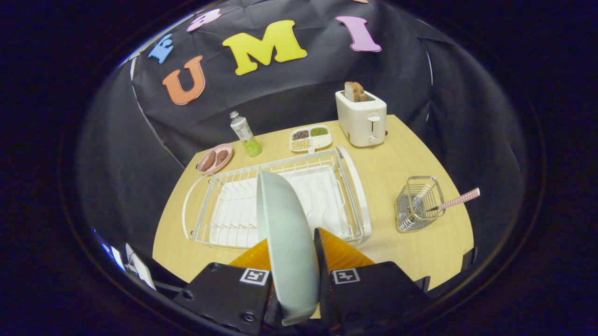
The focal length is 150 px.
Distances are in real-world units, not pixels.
| range the spot at 275,101 to the spot at 333,163 | 47.4 cm |
| the spot at 225,101 depth from viewpoint | 59.9 cm |
| the spot at 266,273 z distance from camera | 6.1 cm |
| further back: the spot at 275,101 or the spot at 197,206 | the spot at 275,101 |
| the spot at 333,163 camera range | 41.9 cm |
| the spot at 199,209 distance from viewpoint | 42.7 cm |
| distance from the spot at 199,209 to the spot at 225,101 | 58.8 cm |
